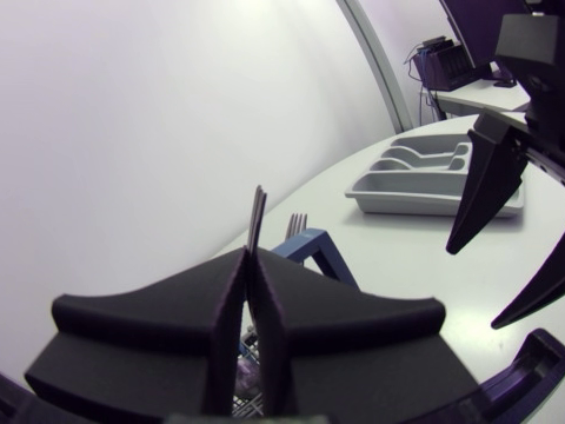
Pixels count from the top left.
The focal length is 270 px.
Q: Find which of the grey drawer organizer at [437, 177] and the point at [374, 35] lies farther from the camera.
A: The point at [374, 35], it's more distant.
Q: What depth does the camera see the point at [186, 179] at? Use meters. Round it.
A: Roughly 0.65 m from the viewpoint.
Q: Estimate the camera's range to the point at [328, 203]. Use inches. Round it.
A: Around 26 in.
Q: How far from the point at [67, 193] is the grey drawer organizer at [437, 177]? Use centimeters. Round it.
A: Estimated: 79 cm.
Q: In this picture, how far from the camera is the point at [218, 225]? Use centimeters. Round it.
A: 71 cm or so.
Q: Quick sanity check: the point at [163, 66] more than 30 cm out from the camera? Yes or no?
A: Yes
